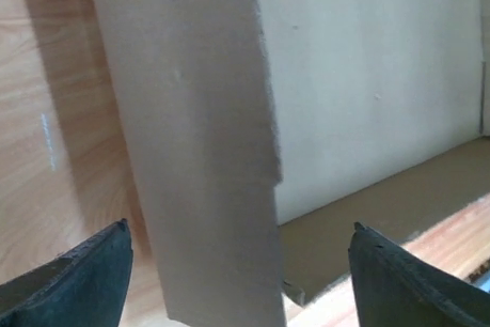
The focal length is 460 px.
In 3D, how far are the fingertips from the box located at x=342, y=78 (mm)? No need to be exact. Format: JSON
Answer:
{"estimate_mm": 165}
